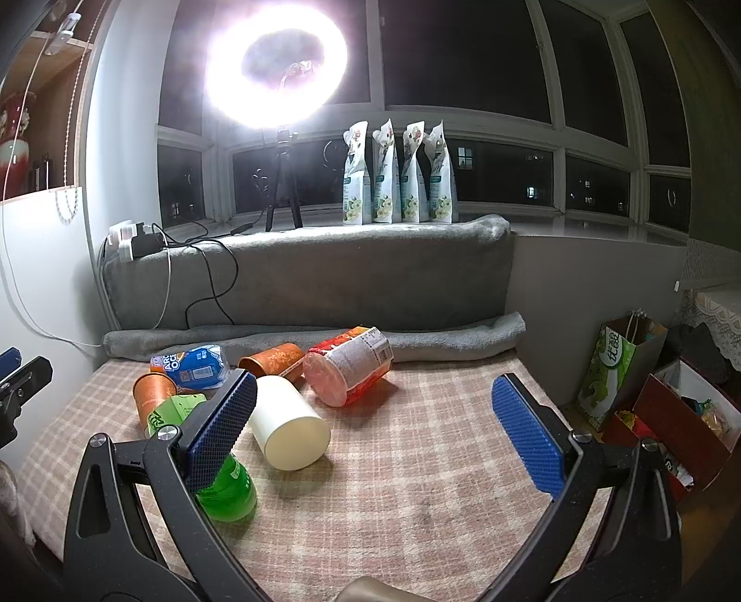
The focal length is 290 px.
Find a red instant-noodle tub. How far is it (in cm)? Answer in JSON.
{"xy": [350, 370], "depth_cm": 32.1}
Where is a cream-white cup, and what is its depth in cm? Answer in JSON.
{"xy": [290, 428], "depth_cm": 23.6}
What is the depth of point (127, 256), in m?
0.407
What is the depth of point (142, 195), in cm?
59.2
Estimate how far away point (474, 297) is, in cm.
46.6
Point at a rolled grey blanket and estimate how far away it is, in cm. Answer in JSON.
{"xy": [440, 337], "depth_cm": 41.7}
